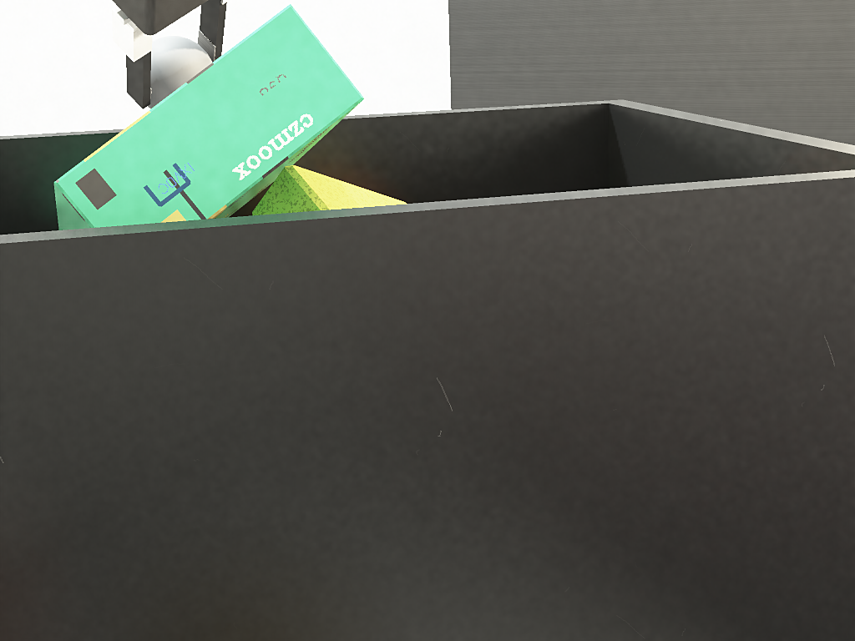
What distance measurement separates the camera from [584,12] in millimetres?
1857

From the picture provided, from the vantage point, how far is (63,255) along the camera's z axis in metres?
0.343

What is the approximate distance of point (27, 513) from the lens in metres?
0.356

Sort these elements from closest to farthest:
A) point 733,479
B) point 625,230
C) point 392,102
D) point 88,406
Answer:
1. point 88,406
2. point 625,230
3. point 733,479
4. point 392,102

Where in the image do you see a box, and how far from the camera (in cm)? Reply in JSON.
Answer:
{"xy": [215, 134], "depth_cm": 41.1}

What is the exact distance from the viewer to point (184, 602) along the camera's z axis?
374 mm

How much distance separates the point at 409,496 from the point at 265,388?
5.3cm

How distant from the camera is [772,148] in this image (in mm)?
495

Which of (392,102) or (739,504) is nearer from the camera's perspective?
(739,504)

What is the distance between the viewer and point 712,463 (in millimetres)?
409

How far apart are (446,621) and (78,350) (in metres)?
0.133

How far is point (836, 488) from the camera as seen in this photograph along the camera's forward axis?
0.423 meters

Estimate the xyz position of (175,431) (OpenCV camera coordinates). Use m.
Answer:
(-0.067, 0.029, 0.362)

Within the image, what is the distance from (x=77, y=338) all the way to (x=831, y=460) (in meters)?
0.229

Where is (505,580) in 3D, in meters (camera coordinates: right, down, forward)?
(0.023, 0.076, 0.399)

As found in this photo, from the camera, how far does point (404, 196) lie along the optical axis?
0.621 meters

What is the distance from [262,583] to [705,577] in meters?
0.137

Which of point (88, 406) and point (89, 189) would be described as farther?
point (89, 189)
